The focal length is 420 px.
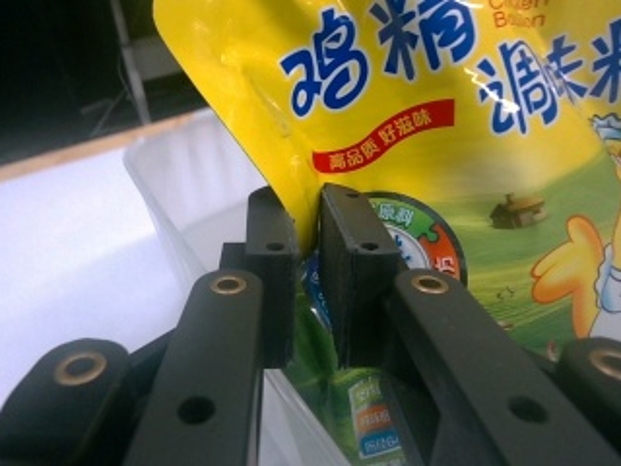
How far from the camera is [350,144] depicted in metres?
0.106

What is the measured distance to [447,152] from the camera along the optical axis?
0.336ft

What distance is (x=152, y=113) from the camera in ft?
5.286

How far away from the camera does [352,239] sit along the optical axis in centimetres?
8.3

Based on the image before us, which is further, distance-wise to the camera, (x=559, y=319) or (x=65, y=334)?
(x=65, y=334)

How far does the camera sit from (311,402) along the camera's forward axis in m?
0.105

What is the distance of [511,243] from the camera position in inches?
4.01

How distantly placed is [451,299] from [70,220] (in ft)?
0.955

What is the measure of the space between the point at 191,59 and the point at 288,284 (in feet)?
0.179

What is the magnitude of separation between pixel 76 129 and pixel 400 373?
1.780 m

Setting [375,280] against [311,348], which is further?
[311,348]

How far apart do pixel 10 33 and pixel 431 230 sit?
1.700m

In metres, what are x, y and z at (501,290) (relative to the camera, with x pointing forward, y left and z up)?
(0.104, -0.045, -0.014)

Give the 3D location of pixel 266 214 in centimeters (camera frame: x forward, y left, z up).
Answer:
(9.8, 1.0, 0.4)

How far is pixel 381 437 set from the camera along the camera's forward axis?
10.5 centimetres

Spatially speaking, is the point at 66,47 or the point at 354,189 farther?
the point at 66,47

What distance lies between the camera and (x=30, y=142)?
1.504 meters
